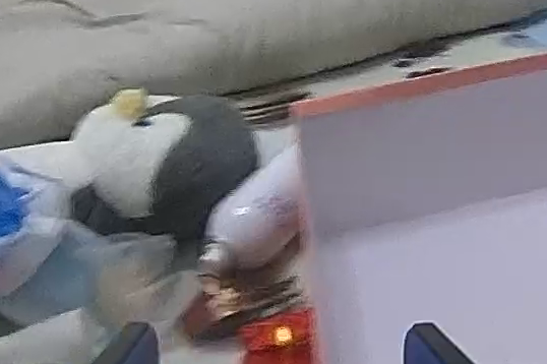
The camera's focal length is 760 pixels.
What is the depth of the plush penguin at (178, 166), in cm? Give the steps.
Physical size ≈ 13.4 cm
Edges: (84, 159), (250, 173)
Apparent size = sqrt((250 - 84)^2 + (173 - 159)^2) = 167 px
Distance = focal length * physical size / apparent size = 760 * 13.4 / 167 = 61.0 cm
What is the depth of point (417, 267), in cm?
54.6
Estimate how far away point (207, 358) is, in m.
0.508
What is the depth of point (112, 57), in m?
0.831
